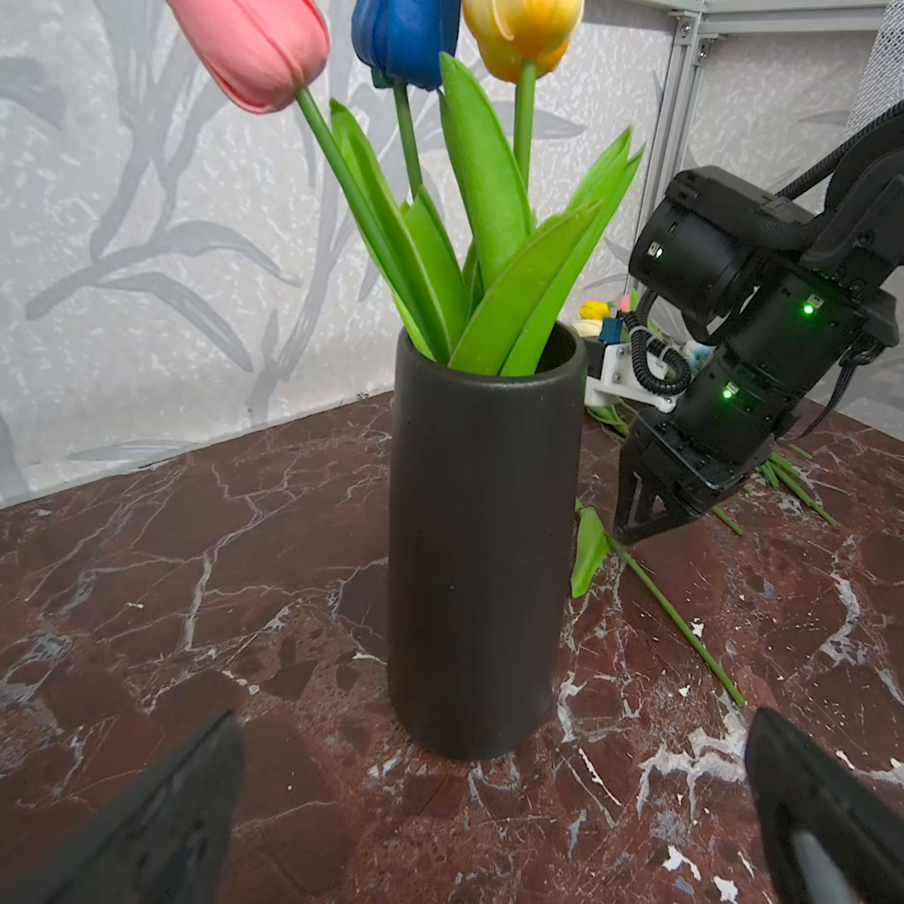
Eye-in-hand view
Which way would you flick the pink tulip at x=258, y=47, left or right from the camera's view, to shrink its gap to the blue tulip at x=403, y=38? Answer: right
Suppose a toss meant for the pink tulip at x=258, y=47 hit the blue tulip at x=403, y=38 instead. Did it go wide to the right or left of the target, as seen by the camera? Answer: right
